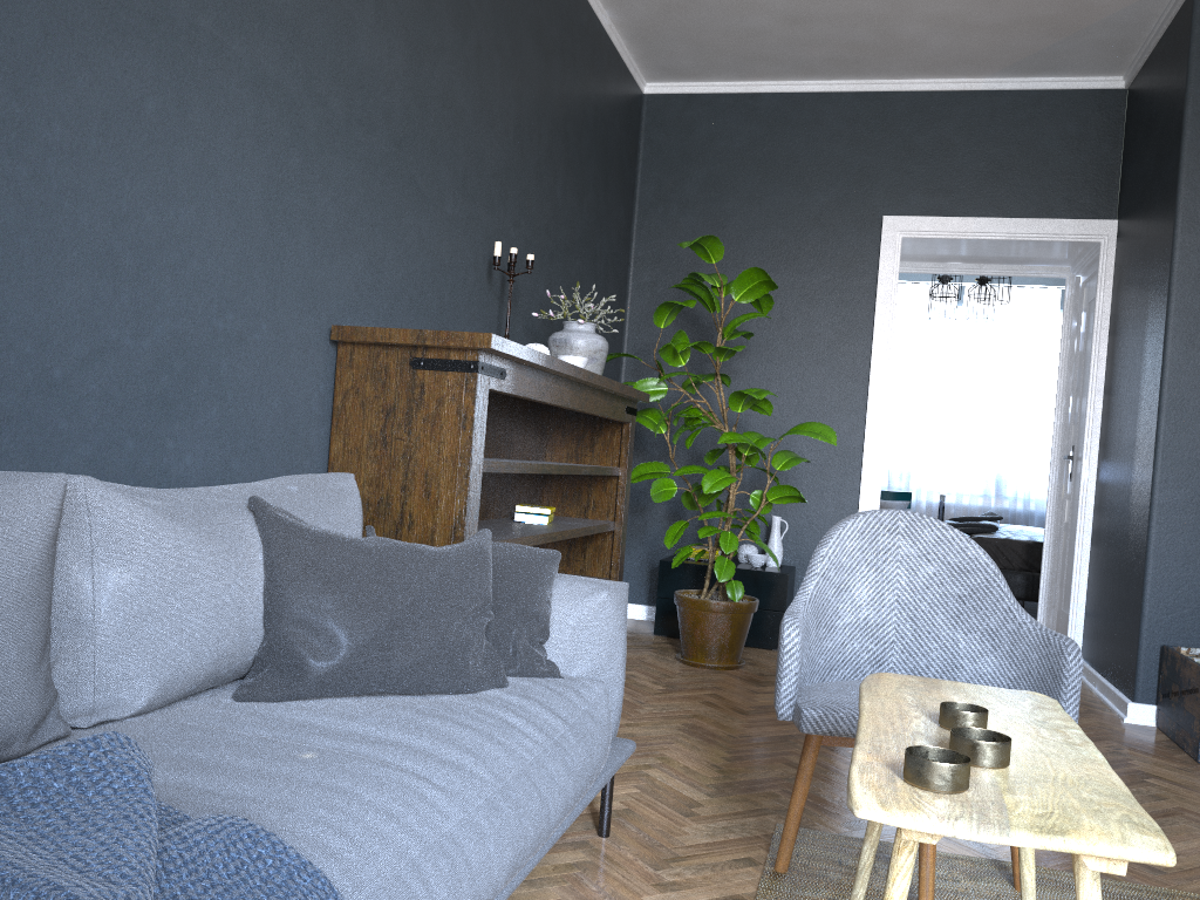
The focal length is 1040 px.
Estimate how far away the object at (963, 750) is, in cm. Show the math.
Opposite edges: (906, 748), (1011, 748)
Actual span: about 13.0 cm
Span in pixels = 1011 - 906 = 105 px
Depth = focal length * actual span / span in pixels = 1040 * 13.0 / 105 = 128.8 cm
